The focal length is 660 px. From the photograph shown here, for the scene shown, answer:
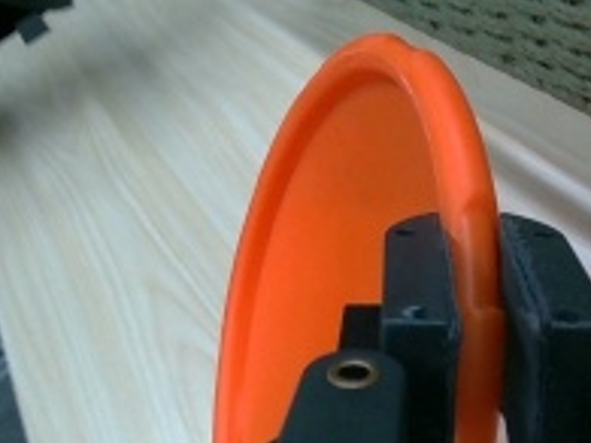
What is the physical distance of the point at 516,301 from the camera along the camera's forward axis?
0.08 m

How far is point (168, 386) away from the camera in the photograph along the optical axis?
260 millimetres

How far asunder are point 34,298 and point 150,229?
0.06m

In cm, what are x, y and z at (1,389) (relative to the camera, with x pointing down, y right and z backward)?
(31.3, -53.7, -132.7)

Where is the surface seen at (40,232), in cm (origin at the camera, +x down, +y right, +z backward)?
(0.5, -13.0, -36.7)

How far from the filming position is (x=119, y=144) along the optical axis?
391mm

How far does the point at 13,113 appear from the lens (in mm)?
474

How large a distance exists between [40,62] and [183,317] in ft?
1.01

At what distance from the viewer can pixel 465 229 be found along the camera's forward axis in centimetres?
9.7

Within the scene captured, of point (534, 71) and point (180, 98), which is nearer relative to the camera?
point (534, 71)

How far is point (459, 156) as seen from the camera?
11.2 centimetres

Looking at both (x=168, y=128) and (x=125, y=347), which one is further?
(x=168, y=128)

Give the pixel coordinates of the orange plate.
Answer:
(353, 204)

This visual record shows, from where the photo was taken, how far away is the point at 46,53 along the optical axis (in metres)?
0.52

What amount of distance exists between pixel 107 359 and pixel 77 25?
328 mm

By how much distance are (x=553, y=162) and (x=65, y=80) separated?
0.35m

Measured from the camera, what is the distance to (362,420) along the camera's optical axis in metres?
0.06

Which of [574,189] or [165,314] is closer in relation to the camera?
[574,189]
